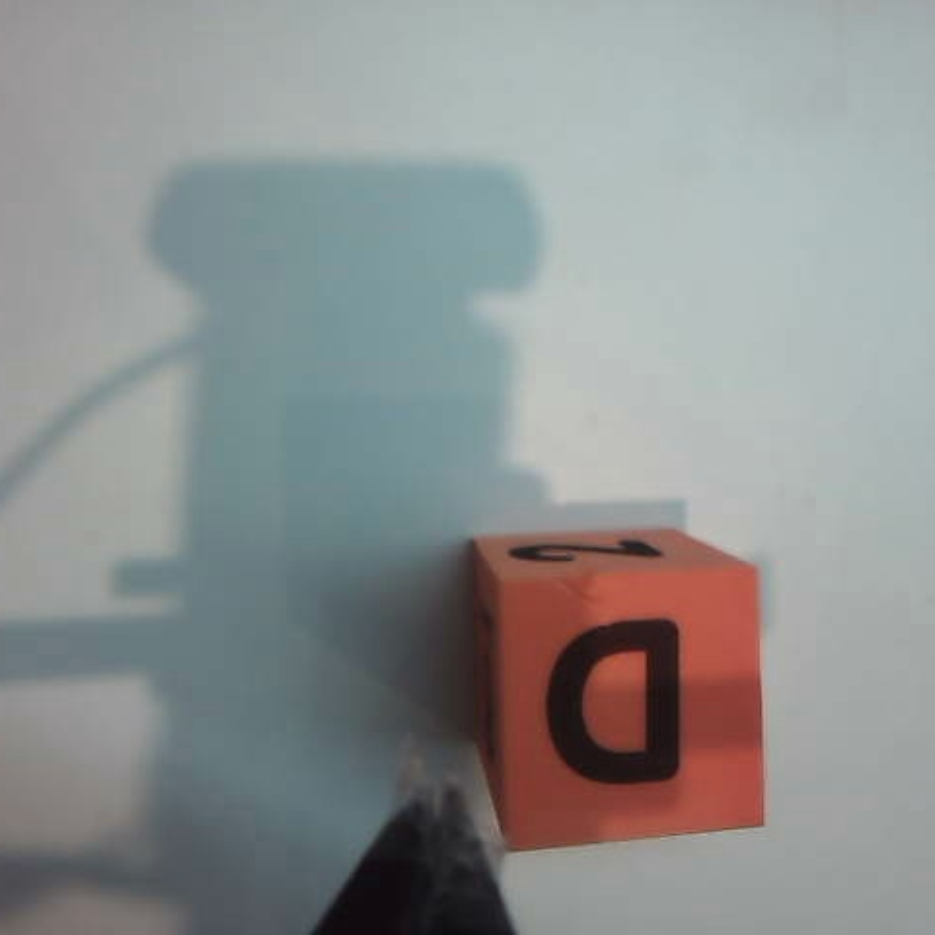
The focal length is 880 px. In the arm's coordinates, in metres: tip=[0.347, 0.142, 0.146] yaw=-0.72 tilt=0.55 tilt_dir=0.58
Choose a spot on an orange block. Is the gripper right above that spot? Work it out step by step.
Orange block: pixel (614, 637)
Where the gripper would land: (406, 608)
Error right in the image ≈ 0.037 m
Error up in the image ≈ 0.003 m
Image right, in the arm's axes = (cos(yaw), sin(yaw)) = (cos(-0.72), sin(-0.72)) = (0.752, -0.659)
Image up, in the arm's axes = (-sin(yaw), cos(yaw)) = (0.659, 0.752)
Move = error right · image right + error up · image up = 0.037 · (0.752, -0.659) + 0.003 · (0.659, 0.752) = (0.030, -0.022) m
New position = tip + move = (0.347, 0.142) + (0.030, -0.022) = (0.377, 0.120) m
Length of the move = √(0.030² + (-0.022)²) = 0.037 m
Lined up (within 0.02 m)? 0.037 ≥ 0.02, so no
